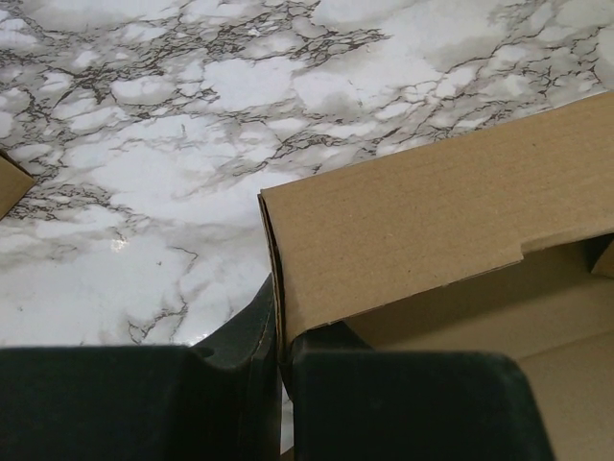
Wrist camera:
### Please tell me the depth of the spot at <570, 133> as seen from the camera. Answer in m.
0.103 metres

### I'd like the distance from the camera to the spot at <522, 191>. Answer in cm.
9.4 centimetres

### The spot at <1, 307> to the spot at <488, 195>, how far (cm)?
23.0 centimetres

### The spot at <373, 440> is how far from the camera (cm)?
2.9 centimetres

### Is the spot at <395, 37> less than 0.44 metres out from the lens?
yes

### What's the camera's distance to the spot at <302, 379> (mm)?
32 millimetres

